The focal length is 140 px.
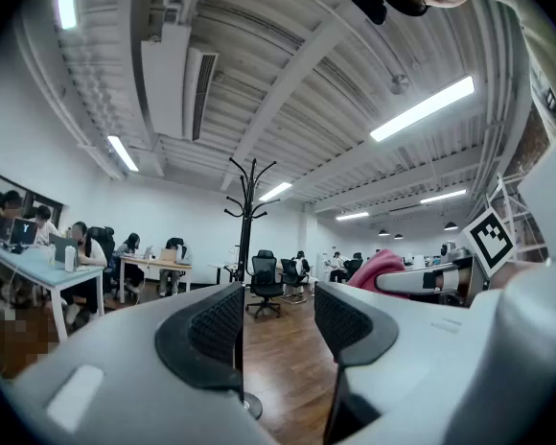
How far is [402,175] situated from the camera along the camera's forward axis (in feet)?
8.479

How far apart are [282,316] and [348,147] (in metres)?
3.154

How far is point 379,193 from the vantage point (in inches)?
121.82

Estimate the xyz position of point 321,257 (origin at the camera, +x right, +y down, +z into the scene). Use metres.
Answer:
(1.585, 1.285, 5.095)

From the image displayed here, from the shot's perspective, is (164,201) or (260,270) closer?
(260,270)

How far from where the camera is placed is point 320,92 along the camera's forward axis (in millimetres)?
1284

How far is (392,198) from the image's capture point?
13.477 ft

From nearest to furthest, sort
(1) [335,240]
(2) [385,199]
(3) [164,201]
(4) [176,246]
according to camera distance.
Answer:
(4) [176,246] → (3) [164,201] → (2) [385,199] → (1) [335,240]

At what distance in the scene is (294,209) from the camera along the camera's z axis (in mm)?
5022

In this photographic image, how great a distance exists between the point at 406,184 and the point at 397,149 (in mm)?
1007

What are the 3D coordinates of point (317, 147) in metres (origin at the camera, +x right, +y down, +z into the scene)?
(0.698, -1.310, 2.283)

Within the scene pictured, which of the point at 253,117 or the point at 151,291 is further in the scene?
the point at 151,291

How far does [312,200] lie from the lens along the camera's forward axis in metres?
5.109

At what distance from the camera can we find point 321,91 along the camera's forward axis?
127.0 cm

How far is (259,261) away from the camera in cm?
279.0

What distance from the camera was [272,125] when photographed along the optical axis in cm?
188.1

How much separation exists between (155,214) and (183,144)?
1.890 meters

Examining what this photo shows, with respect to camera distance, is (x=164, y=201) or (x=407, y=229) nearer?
(x=164, y=201)

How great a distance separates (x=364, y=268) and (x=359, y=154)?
99.36 inches

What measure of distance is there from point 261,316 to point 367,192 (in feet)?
12.185

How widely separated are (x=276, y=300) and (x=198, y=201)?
3.096m

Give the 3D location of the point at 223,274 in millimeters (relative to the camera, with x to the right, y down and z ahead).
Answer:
(-1453, 1422, 3667)

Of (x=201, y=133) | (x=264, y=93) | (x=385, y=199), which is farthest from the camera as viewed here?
(x=385, y=199)
